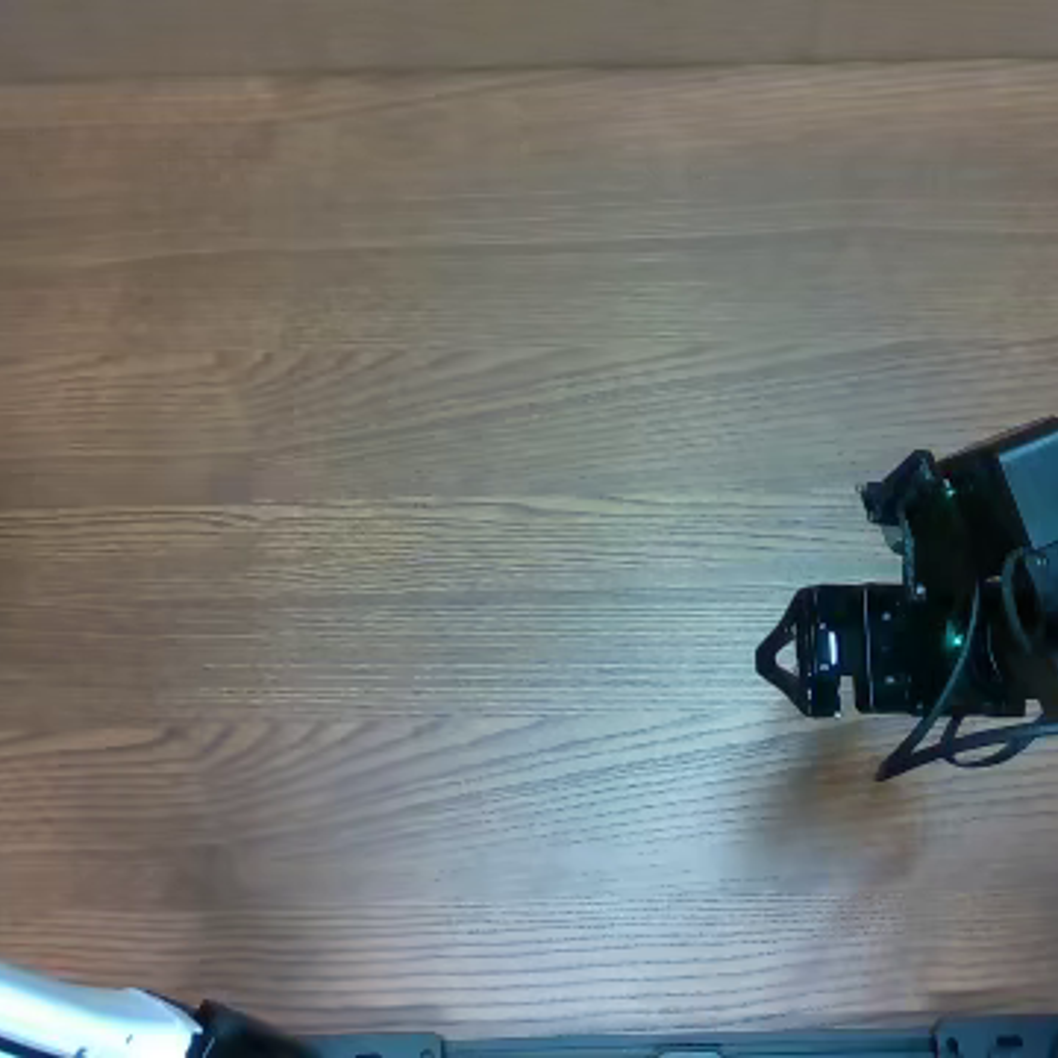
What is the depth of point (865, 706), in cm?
66.3
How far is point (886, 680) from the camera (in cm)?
66.3
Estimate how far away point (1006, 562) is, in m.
0.60
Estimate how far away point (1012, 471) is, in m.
0.57
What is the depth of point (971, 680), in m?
0.64
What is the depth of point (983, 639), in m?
0.63
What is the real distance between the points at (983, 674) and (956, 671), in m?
0.01
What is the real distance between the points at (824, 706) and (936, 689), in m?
0.06
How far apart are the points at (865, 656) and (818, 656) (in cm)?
2.3
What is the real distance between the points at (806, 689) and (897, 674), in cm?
4.6
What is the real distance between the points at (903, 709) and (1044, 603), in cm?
11.7
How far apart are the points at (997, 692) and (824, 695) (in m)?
0.09
